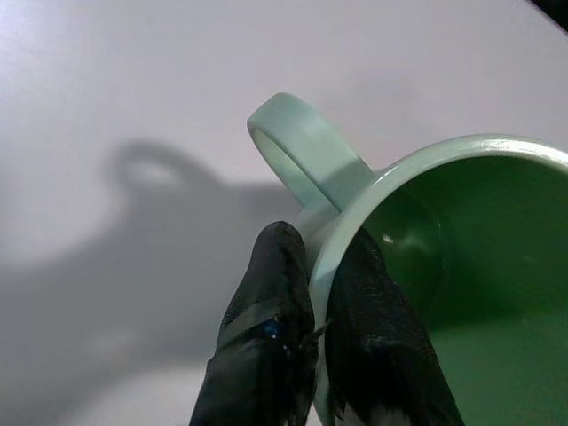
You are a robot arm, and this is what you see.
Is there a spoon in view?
No, there's no spoon.

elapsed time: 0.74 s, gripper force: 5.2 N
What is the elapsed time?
The elapsed time is 0.74 s.

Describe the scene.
A dark two-fingered gripper is at the rim of a green mug, with one finger inside and one outside. The mug is over a plain pale surface, and the shadow of its handle falls to the left.

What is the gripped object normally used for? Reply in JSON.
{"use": "holding drinks"}

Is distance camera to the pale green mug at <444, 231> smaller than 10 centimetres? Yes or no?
No

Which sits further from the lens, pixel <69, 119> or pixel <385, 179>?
Pixel <69, 119>

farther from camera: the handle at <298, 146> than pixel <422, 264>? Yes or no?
No

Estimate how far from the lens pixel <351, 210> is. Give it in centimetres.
About 7.2 centimetres

